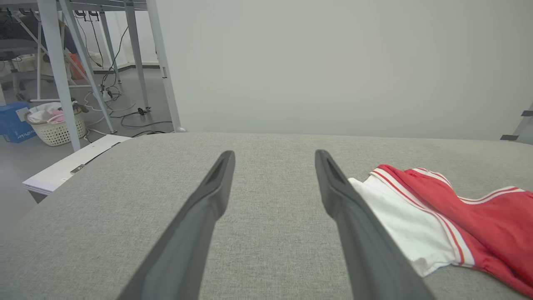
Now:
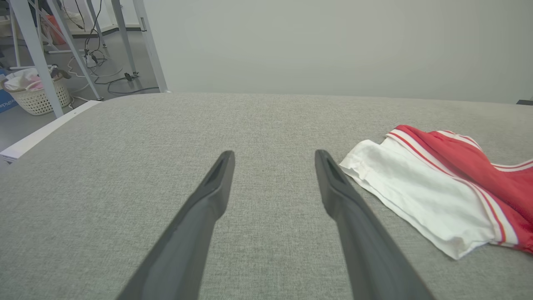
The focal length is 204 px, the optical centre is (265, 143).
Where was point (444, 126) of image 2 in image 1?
[423, 163]
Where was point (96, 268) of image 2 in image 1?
hidden
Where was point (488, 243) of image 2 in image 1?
[451, 264]
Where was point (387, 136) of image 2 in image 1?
[371, 174]
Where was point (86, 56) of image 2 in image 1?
[103, 92]
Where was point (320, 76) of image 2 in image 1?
[317, 116]
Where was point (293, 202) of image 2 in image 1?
[292, 230]
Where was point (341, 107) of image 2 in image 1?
[333, 147]
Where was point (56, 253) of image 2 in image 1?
[102, 270]
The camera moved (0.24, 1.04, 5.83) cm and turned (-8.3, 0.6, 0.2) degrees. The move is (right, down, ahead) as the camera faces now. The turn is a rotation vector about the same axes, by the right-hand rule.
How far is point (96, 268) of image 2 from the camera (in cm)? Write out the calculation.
In image 1: hidden, so can't triangulate
Estimated depth ≈ 14.9 cm
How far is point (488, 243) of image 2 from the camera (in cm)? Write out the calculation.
In image 1: (451, 264)
Lens distortion: too large to triangulate
Estimated depth ≈ 16.3 cm
